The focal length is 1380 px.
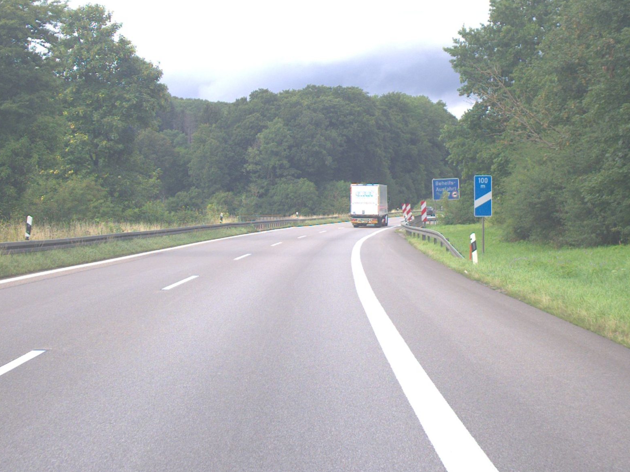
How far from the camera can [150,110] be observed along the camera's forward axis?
72.6 m

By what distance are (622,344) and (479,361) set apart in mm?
2704

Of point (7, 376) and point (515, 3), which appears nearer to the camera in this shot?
point (7, 376)

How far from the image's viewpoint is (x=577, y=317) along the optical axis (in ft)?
66.2

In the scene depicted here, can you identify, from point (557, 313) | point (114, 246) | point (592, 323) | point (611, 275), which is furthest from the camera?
point (114, 246)

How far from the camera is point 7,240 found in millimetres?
35415

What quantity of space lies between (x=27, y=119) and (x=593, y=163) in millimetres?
20644

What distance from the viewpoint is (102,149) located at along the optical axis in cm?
7078

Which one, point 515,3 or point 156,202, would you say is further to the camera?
point 515,3

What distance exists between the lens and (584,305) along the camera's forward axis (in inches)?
839

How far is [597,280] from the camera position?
81.5 ft

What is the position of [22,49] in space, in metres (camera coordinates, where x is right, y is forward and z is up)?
(-9.66, 45.65, 6.12)

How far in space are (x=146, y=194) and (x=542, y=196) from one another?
2981cm

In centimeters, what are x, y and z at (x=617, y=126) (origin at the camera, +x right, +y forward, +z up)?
(1005, 4607, 360)

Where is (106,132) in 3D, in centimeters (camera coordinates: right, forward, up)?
(-1125, 7456, 558)

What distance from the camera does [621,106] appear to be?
3855cm

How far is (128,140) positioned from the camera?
72.0 metres

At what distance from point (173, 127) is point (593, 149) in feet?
119

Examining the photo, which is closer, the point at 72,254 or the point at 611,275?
the point at 611,275

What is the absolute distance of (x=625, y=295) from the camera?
20807 millimetres

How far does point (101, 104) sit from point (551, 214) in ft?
103

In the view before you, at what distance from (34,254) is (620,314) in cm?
1909

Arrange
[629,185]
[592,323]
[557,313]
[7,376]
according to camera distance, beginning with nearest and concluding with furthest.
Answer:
[7,376] < [592,323] < [557,313] < [629,185]
